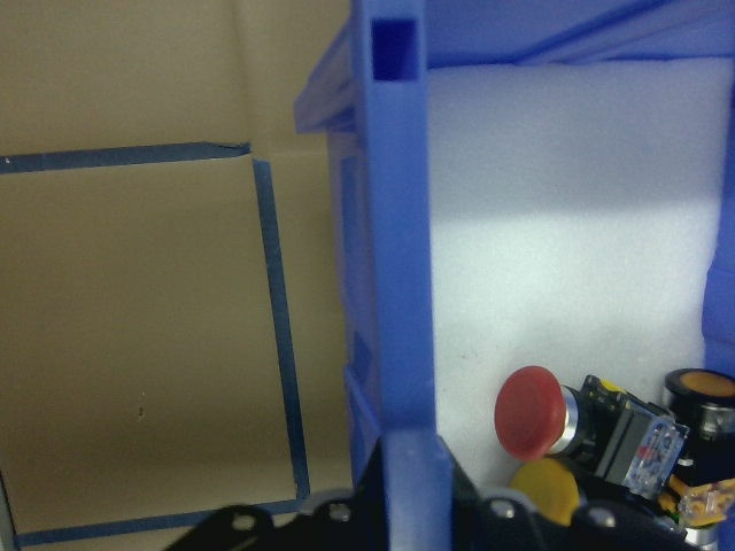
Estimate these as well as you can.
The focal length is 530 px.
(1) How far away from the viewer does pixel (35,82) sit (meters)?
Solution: About 0.295 meters.
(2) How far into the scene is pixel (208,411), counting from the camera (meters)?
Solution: I'd estimate 0.344 meters.
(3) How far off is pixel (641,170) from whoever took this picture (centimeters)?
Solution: The depth is 24.8 centimeters.
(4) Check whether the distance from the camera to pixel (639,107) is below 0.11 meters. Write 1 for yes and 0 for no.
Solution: 0
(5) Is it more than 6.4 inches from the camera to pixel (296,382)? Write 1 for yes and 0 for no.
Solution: 1
